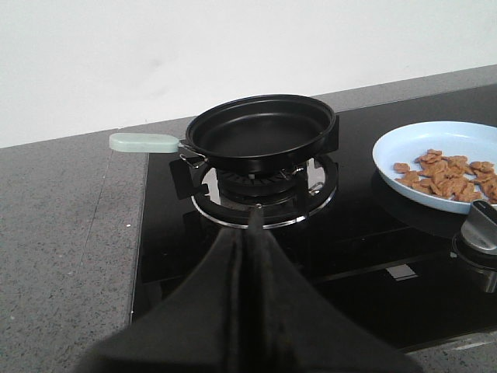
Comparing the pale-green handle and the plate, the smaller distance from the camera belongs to the pale-green handle.
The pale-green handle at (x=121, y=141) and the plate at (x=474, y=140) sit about 0.42 meters from each other.
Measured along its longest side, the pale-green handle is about 0.06 meters.
